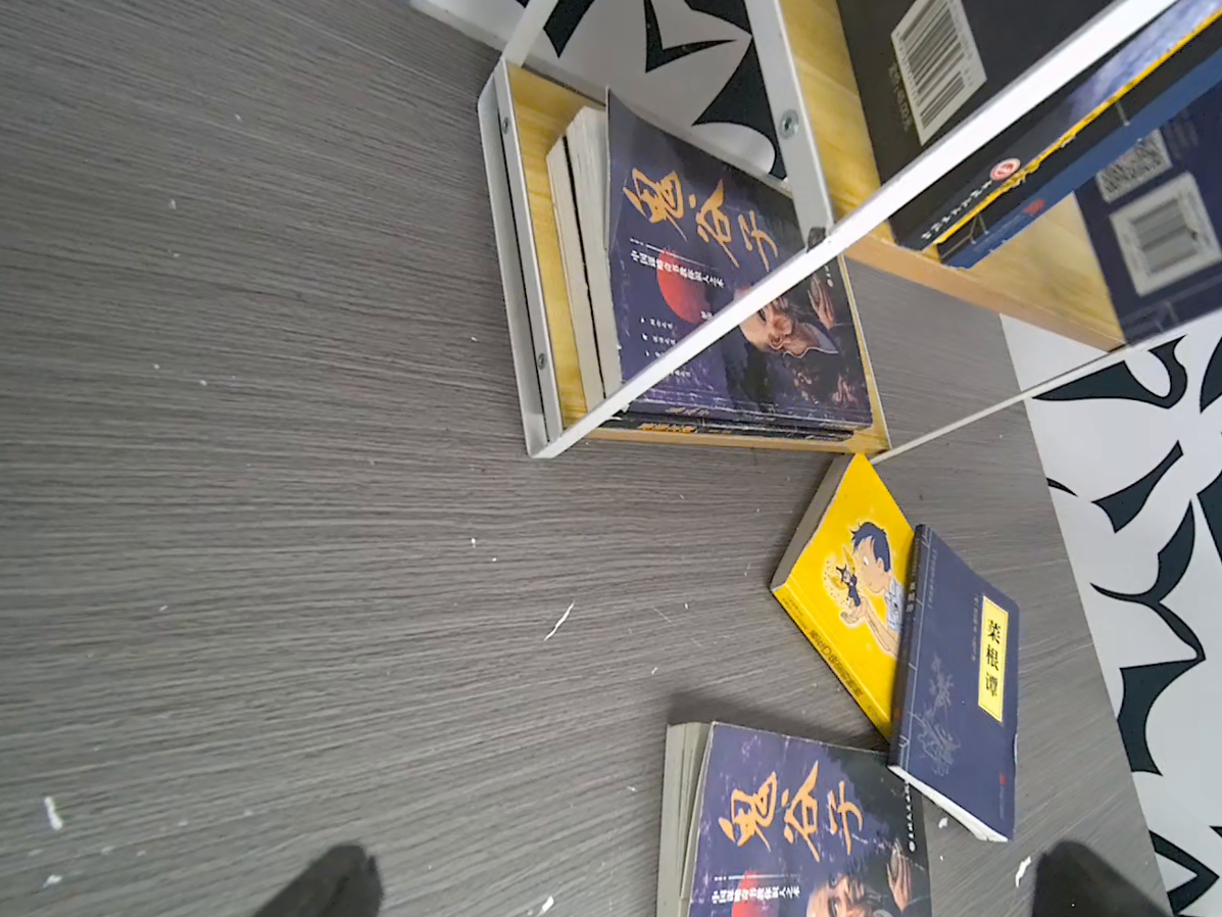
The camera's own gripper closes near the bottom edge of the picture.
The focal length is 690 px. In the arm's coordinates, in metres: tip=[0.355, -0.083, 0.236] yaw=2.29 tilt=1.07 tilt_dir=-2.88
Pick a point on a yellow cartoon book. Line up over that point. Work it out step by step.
Yellow cartoon book: pixel (842, 571)
Where the gripper would land: (312, 864)
Gap right in the image ≈ 0.301 m
Gap up in the image ≈ 0.166 m
Image right, in the arm's axes = (cos(yaw), sin(yaw)) = (cos(2.29), sin(2.29)) = (-0.659, 0.752)
Image up, in the arm's axes = (-sin(yaw), cos(yaw)) = (-0.752, -0.659)
Move = gap right * image right + gap up * image up = 0.301 * (-0.659, 0.752) + 0.166 * (-0.752, -0.659) = (-0.323, 0.117) m
New position = tip + move = (0.355, -0.083) + (-0.323, 0.117) = (0.032, 0.034) m
Distance to move = sqrt((-0.323)^2 + 0.117^2) = 0.344 m
Already lined up (within 0.02 m)? 0.344 >= 0.02, so no
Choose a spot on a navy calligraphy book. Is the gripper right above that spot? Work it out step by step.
Navy calligraphy book: pixel (699, 223)
Where the gripper would land: (312, 864)
Gap right in the image ≈ 0.118 m
Gap up in the image ≈ 0.303 m
Image right, in the arm's axes = (cos(yaw), sin(yaw)) = (cos(2.29), sin(2.29)) = (-0.659, 0.752)
Image up, in the arm's axes = (-sin(yaw), cos(yaw)) = (-0.752, -0.659)
Move = gap right * image right + gap up * image up = 0.118 * (-0.659, 0.752) + 0.303 * (-0.752, -0.659) = (-0.306, -0.111) m
New position = tip + move = (0.355, -0.083) + (-0.306, -0.111) = (0.049, -0.194) m
Distance to move = sqrt((-0.306)^2 + (-0.111)^2) = 0.326 m
Lined up (within 0.02 m)? 0.326 >= 0.02, so no
